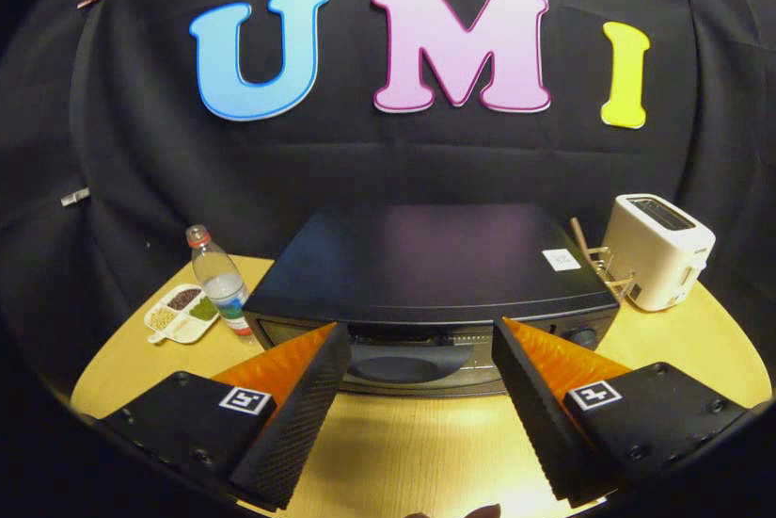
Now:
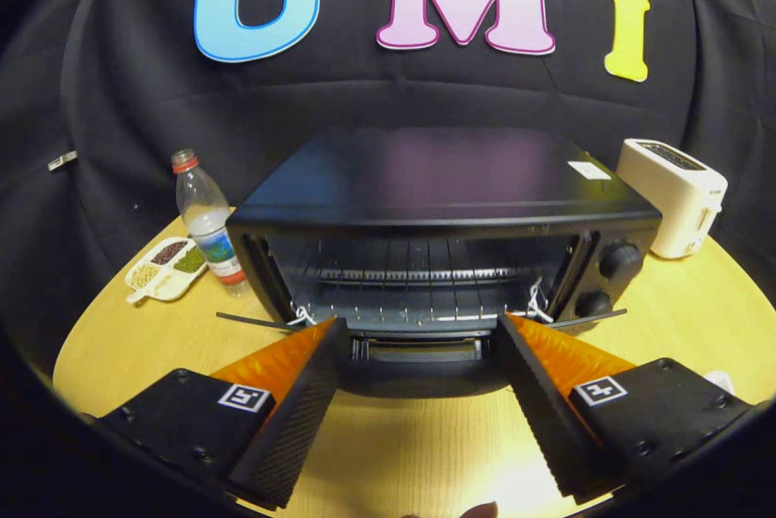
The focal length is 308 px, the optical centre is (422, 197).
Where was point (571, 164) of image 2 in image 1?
[545, 253]
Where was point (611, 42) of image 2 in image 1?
[609, 90]
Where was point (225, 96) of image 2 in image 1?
[231, 151]
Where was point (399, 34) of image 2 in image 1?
[395, 96]
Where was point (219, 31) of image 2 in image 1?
[222, 87]
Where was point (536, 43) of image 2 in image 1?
[531, 100]
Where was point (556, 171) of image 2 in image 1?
[533, 259]
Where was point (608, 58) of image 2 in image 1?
[605, 108]
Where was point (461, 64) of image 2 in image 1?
[457, 125]
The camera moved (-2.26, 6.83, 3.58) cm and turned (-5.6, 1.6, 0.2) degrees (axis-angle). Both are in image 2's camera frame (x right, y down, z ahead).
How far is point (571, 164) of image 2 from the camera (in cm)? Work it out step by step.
Match in image 1: (545, 253)
Lens distortion: too large to triangulate
Depth by eye ≈ 26.9 cm
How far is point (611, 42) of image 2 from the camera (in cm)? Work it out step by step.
Match in image 1: (609, 90)
Lens distortion: too large to triangulate
Depth by eye ≈ 50.7 cm
